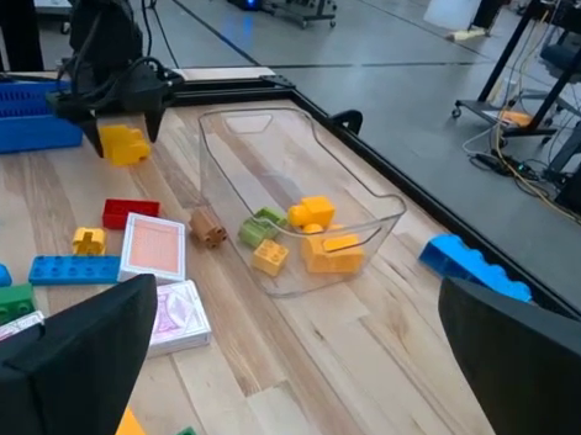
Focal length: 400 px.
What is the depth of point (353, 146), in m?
0.749
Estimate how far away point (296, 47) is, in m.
4.142
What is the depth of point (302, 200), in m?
0.541
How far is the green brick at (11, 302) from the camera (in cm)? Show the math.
True size ≈ 2.8 cm
Edge pixels: (9, 287), (14, 319)
Apparent size = √((14 - 9)² + (319 - 287)²) = 32 px
Depth = focal length · true size / apparent size = 400 · 2.8 / 32 = 35.0 cm
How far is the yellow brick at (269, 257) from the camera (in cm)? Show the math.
True size ≈ 3.3 cm
Edge pixels: (255, 250), (283, 264)
Apparent size = √((283 - 255)² + (264 - 250)²) = 31 px
Depth = focal length · true size / apparent size = 400 · 3.3 / 31 = 42.6 cm
